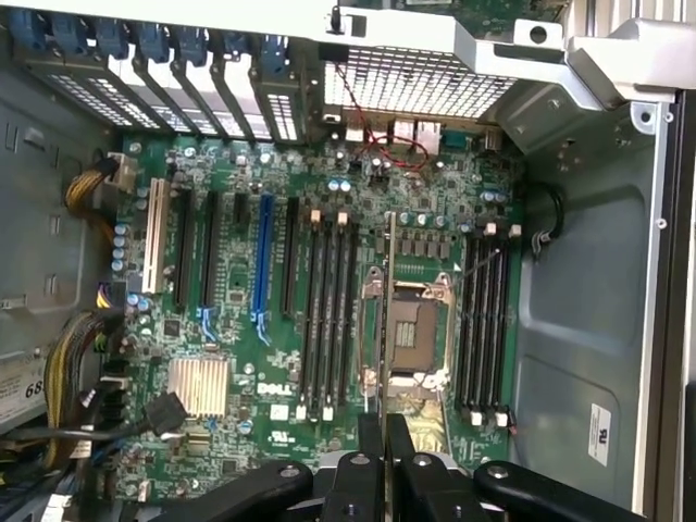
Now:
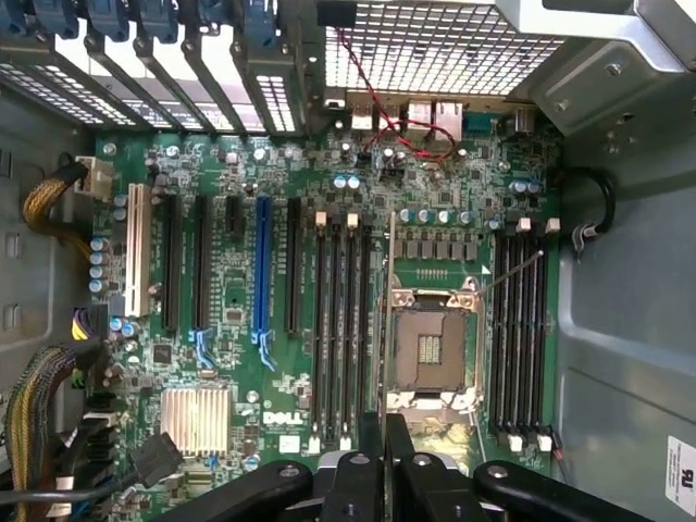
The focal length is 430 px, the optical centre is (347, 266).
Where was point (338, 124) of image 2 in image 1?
[334, 135]
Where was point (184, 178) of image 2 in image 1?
[198, 176]
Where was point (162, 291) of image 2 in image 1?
[175, 273]
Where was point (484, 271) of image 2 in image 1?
[456, 268]
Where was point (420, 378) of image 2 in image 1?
[396, 359]
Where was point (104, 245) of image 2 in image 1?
[126, 230]
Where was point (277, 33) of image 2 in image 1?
[286, 62]
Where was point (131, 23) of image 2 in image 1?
[170, 49]
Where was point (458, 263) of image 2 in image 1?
[433, 260]
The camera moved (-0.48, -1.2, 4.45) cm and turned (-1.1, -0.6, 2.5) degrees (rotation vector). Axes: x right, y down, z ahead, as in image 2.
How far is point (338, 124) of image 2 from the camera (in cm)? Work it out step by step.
Match in image 1: (334, 135)
Lens distortion: small
Without the rotation = (334, 135) rotated by (1.1, 0.6, -2.5) degrees = (333, 127)
Disparity in x = 333 - 338 = -5 px, too small to triangulate
Depth: about 28.3 cm
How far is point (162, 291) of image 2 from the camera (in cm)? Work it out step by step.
Match in image 1: (175, 273)
Lens distortion: small
Without the rotation = (175, 273) rotated by (1.1, 0.6, -2.5) degrees = (181, 272)
Disparity in x = 181 - 162 = 19 px
Pixels from centre = 181 - 347 = -166 px
Depth = (focal length * move right - pixels from centre * move ahead) / disparity = (430 * (-0.48) - (-166) * 4.45) / 19 = (-206.4 - (-738.7)) / 19 = 532.3 / 19 = 28.0 cm
